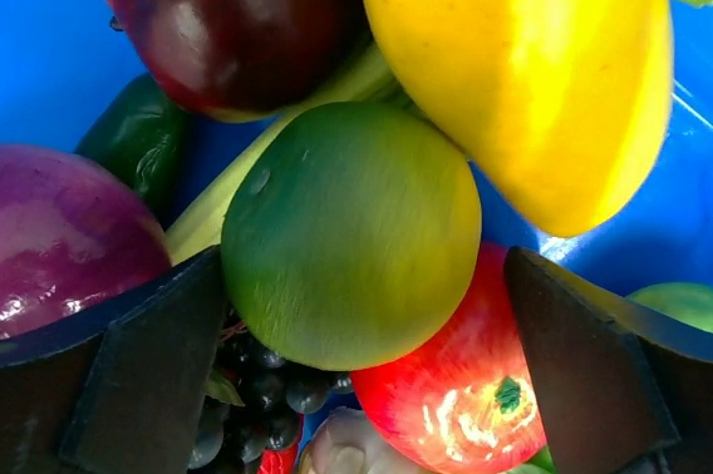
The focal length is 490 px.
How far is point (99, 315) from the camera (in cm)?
9.1
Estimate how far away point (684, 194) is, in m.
0.183
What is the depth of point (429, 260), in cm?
11.5
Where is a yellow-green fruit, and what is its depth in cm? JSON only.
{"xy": [349, 238], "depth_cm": 11.1}
